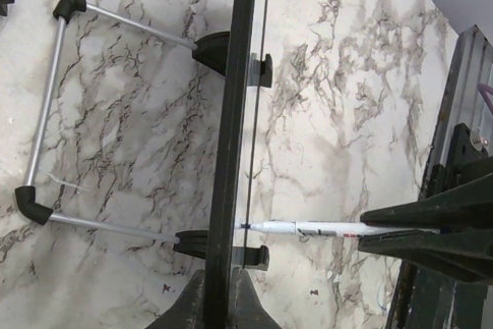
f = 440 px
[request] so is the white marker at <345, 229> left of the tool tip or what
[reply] No.
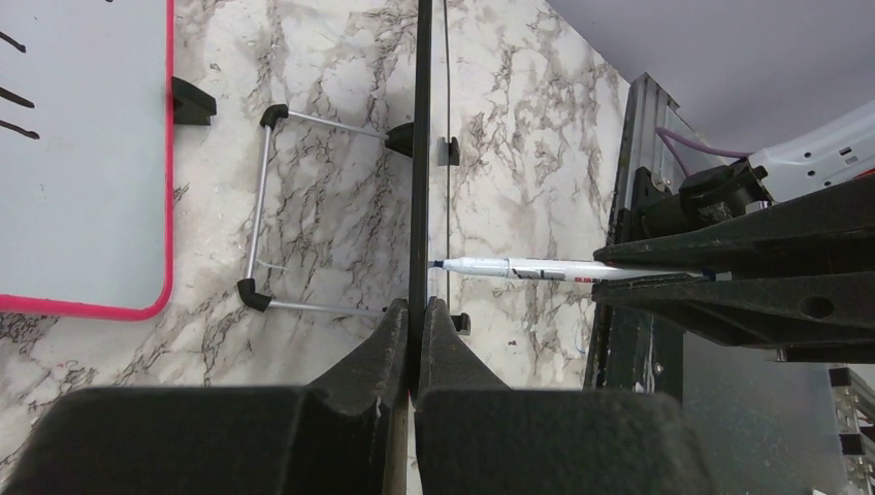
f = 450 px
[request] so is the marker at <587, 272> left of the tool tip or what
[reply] No.
